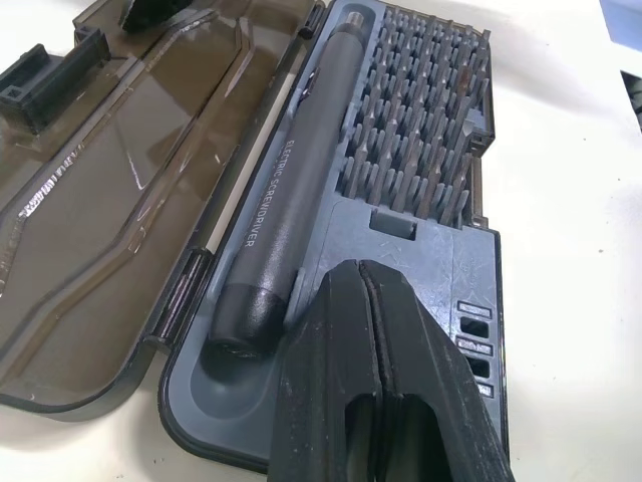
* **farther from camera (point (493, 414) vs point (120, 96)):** Point (120, 96).
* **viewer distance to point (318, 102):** 13.5 centimeters.
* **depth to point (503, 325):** 10.8 centimeters.
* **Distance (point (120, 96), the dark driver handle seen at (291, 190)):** 8.5 centimeters.
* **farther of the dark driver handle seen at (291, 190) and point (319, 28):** Point (319, 28).
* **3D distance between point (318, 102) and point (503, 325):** 9.1 centimeters.
